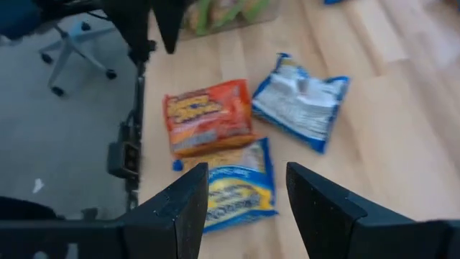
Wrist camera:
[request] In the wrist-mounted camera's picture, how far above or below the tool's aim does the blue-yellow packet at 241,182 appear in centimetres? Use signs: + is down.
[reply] 10.9
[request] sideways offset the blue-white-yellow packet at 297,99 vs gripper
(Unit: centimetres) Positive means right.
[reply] 9.2
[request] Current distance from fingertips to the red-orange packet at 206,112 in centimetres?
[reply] 25.3
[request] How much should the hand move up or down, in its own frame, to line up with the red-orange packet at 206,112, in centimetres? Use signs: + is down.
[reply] 4.2
